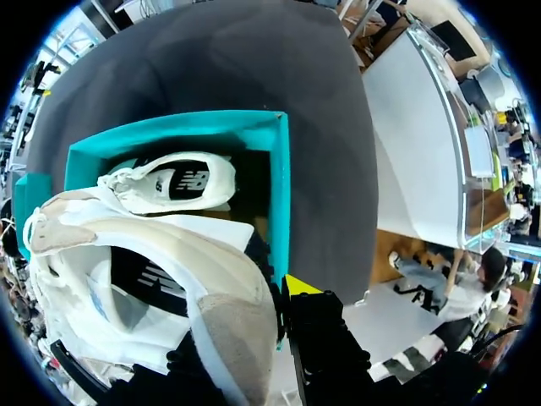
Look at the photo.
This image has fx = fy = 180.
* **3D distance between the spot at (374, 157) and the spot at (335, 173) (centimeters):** 11.8
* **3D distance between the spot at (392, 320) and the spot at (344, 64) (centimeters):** 134.0
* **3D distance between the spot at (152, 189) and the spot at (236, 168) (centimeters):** 14.8
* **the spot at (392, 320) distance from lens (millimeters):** 778
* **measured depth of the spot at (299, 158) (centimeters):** 32.3
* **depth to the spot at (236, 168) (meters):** 0.305
